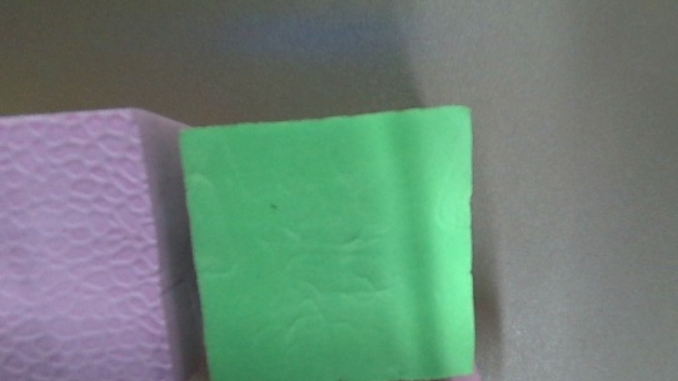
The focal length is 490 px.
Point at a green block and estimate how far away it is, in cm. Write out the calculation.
Position in the image: (329, 222)
Opposite edges: (197, 265), (470, 242)
Span in pixels = sqrt((470 - 197)^2 + (265 - 242)^2) = 274 px
True span: about 5.8 cm
Distance from the camera = focal length * true span / span in pixels = 490 * 5.8 / 274 = 10.4 cm
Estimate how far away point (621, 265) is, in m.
0.17
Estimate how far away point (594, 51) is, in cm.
15.7
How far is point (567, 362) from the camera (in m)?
0.17
